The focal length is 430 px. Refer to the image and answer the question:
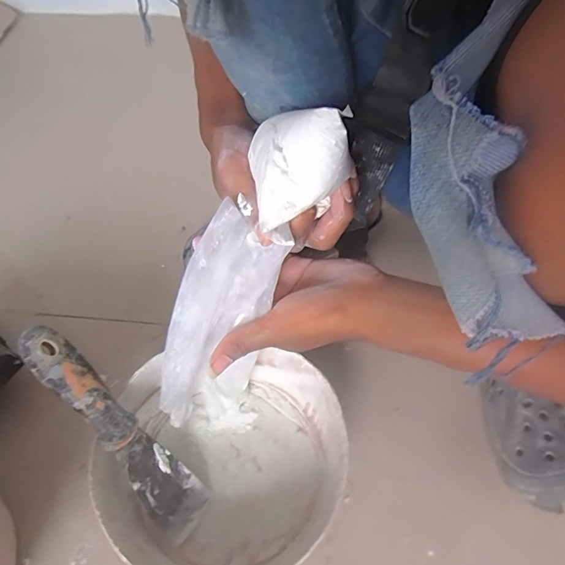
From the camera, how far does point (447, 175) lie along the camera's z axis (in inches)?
5.68

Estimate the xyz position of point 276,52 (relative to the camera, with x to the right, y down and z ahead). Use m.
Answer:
(-0.004, -0.136, 0.254)

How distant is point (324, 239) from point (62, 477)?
1.050 ft

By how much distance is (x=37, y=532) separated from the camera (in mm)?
362

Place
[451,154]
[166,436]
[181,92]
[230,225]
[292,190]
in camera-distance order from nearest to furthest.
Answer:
[451,154] → [292,190] → [230,225] → [166,436] → [181,92]

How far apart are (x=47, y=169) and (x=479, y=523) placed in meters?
0.774

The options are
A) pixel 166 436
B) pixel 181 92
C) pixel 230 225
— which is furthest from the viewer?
pixel 181 92

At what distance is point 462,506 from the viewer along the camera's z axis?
1.215 feet

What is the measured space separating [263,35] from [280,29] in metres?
0.011

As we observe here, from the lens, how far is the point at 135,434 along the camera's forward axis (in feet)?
1.119

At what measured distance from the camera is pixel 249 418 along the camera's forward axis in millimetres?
412

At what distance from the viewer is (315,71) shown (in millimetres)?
270

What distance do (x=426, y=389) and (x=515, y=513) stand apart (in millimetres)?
121

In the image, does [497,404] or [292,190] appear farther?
[497,404]

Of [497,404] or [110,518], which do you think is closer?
[110,518]

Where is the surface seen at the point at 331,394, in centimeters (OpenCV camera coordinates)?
(4.1, 9.5, 36.5)

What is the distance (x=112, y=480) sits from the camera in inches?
13.43

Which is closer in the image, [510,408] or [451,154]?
[451,154]

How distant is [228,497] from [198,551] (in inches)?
1.79

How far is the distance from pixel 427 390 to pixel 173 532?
10.25 inches

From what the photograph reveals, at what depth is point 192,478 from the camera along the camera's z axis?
36.5 cm

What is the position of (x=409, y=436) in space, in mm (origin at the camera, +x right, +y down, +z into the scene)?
(120, 146, 406)

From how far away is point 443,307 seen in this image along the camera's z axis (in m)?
0.294
